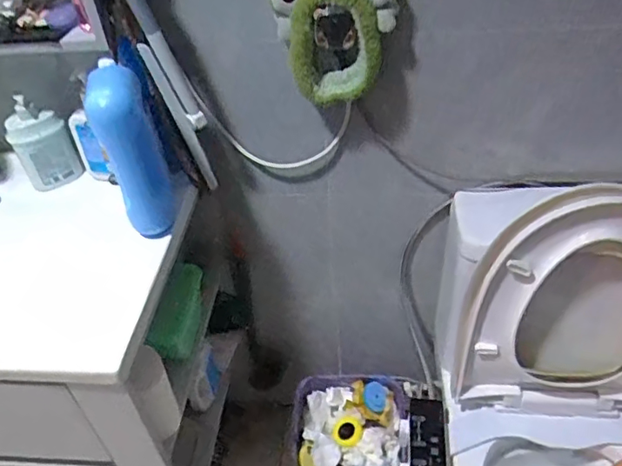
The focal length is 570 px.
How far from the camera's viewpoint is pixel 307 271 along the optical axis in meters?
1.215

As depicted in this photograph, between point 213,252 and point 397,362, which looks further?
point 397,362

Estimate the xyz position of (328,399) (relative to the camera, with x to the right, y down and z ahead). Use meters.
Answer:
(0.038, 0.363, 1.242)

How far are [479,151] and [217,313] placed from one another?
652mm

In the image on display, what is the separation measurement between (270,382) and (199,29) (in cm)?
86.7

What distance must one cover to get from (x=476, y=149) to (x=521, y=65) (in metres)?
0.221

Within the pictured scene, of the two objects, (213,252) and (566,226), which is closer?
(566,226)

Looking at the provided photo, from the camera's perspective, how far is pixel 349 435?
119.3 cm

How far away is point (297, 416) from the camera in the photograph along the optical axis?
122.1 cm

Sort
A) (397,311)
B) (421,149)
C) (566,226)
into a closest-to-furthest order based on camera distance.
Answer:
(566,226)
(421,149)
(397,311)

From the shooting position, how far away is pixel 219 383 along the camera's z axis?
3.640 feet

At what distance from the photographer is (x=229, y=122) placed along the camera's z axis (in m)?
0.946

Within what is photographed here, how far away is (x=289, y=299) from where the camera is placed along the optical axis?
49.84 inches

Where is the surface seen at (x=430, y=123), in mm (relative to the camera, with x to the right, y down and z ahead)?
(202, -185, 966)

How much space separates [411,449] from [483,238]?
1.268 feet

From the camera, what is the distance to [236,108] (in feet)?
3.028

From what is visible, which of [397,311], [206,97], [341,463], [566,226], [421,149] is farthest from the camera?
[397,311]

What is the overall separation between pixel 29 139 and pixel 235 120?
325mm

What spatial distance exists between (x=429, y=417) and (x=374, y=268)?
32.6cm

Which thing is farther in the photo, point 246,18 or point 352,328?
point 352,328

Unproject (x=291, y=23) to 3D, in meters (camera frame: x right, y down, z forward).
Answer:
(-0.027, -0.296, 0.802)

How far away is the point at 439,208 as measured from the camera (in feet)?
3.450

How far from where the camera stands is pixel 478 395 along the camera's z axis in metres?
1.004
